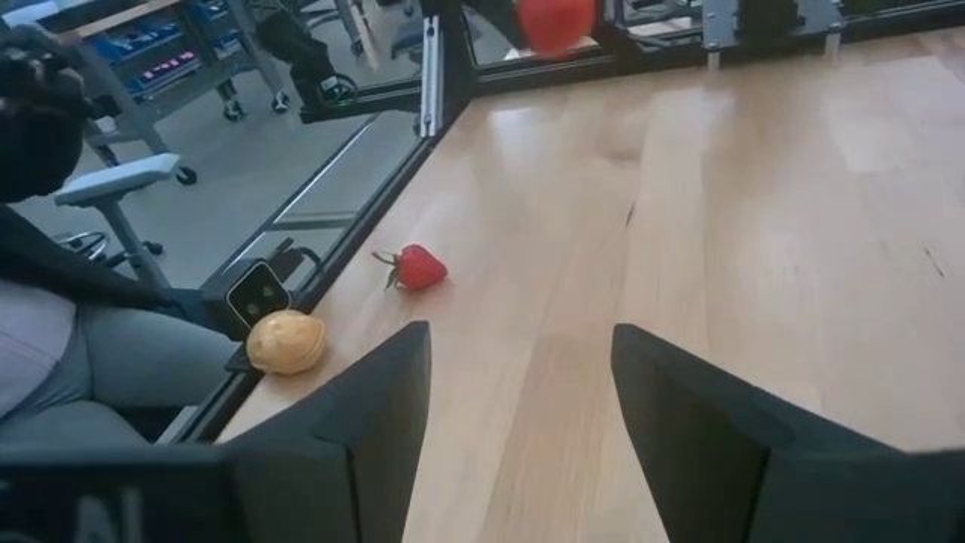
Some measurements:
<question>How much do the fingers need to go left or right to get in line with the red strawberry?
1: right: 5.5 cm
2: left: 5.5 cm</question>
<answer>2</answer>
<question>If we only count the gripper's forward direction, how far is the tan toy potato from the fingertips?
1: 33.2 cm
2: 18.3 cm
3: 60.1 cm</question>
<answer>2</answer>
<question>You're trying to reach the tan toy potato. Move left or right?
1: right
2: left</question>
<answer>2</answer>
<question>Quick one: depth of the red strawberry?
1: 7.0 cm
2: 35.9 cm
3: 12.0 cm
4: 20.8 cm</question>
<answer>2</answer>
